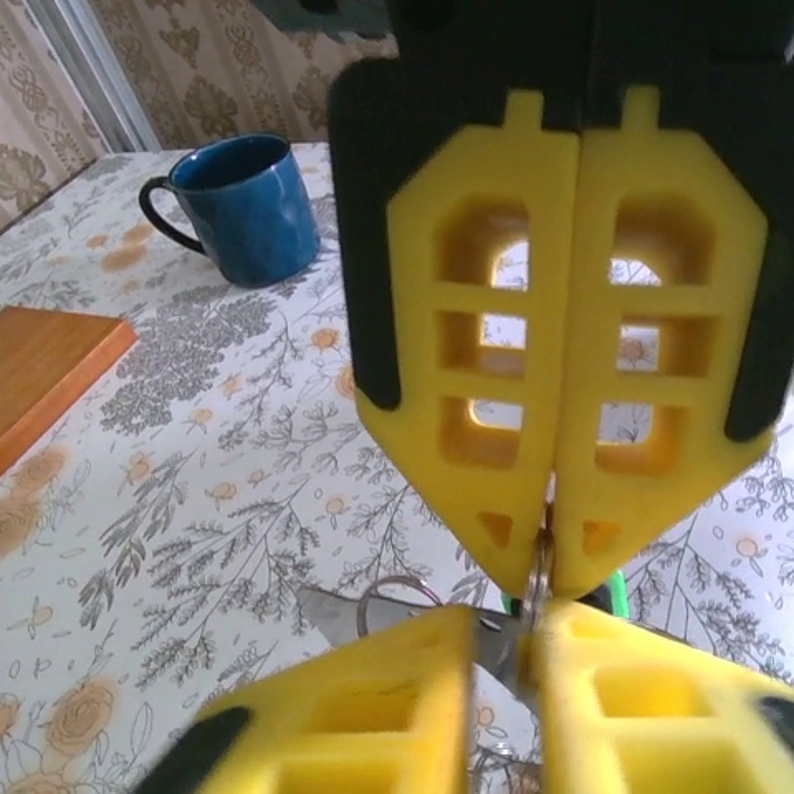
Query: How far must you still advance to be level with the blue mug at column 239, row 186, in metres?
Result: approximately 0.377 m
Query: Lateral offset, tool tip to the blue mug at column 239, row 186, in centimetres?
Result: left 17.2 cm
